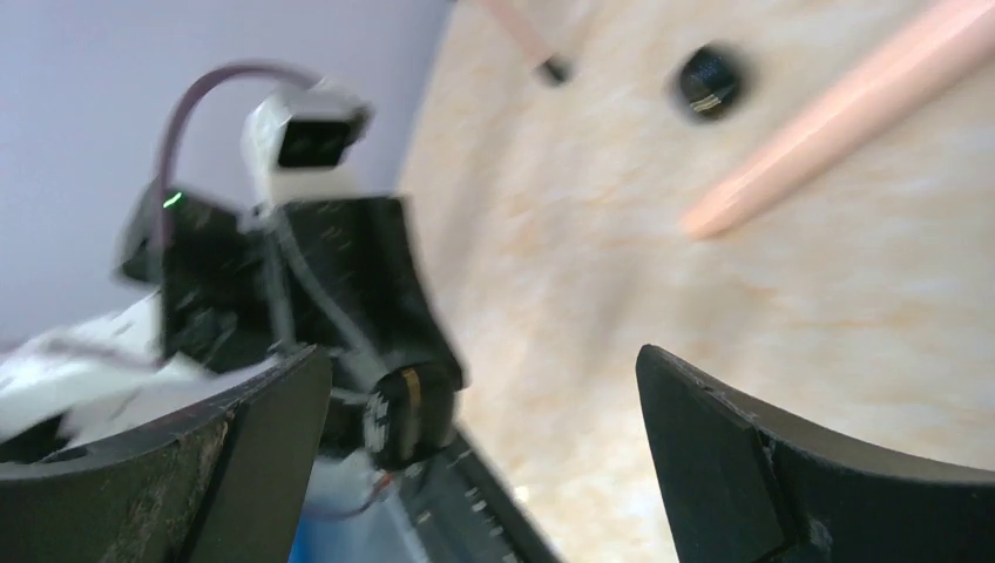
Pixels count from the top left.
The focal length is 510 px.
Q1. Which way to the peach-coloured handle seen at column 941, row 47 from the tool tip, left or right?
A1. right

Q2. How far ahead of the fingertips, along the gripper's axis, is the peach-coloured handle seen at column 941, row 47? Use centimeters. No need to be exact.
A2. roughly 15 cm

